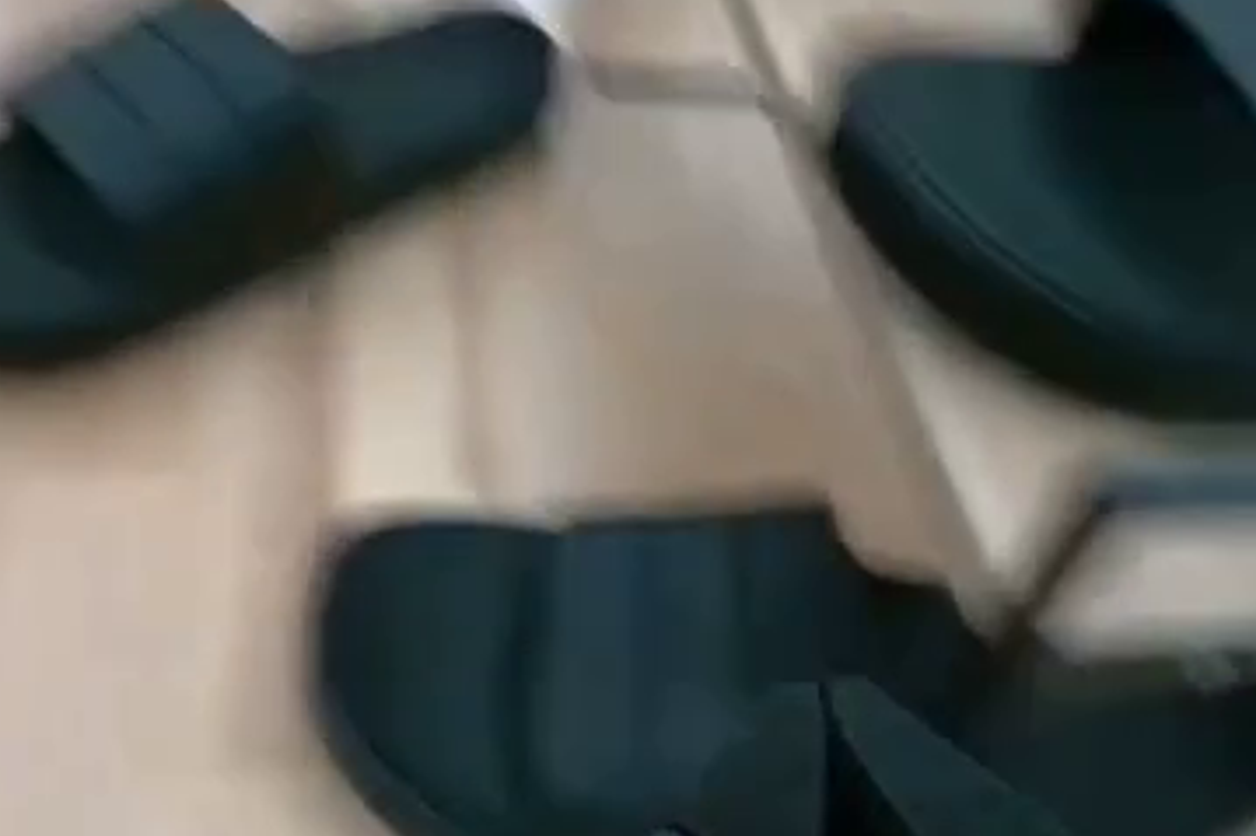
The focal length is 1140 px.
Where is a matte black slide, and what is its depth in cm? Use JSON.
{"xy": [204, 145], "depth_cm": 34.6}
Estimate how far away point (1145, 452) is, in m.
0.20
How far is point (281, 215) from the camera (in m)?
0.37
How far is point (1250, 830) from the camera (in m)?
0.30
